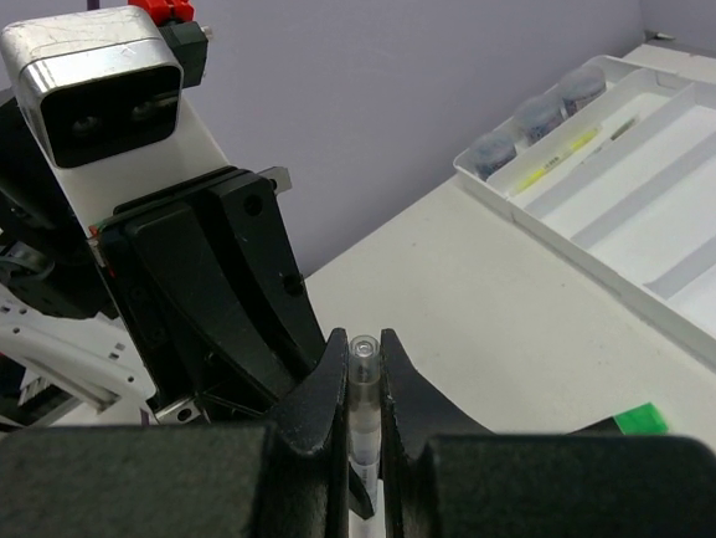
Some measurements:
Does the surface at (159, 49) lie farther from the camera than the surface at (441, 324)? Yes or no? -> No.
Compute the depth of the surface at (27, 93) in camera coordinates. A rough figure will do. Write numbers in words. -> One hundred thirty millimetres.
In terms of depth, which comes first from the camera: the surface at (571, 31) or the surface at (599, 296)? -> The surface at (599, 296).
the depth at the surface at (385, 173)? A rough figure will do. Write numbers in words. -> Seven hundred fifty-three millimetres.
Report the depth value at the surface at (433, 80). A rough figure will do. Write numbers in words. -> Six hundred ninety-eight millimetres.
